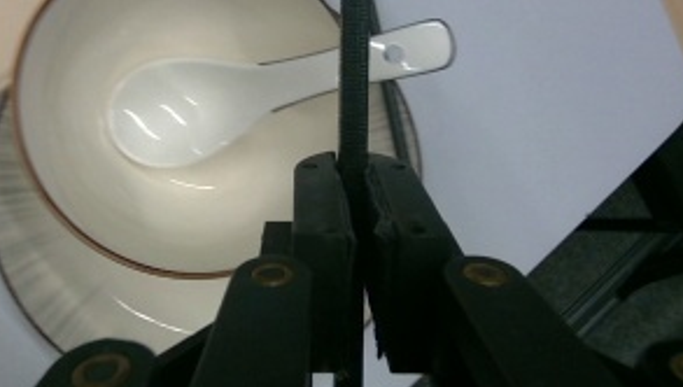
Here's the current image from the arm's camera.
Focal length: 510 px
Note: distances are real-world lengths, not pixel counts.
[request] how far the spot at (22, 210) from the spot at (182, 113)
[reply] ~7.4 centimetres
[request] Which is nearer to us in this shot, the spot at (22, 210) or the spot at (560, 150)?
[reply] That would be the spot at (22, 210).
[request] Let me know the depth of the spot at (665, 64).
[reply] Roughly 32.6 centimetres from the viewpoint.
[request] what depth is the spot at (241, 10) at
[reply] Roughly 18.8 centimetres.
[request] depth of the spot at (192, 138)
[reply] It's about 20.1 centimetres away.
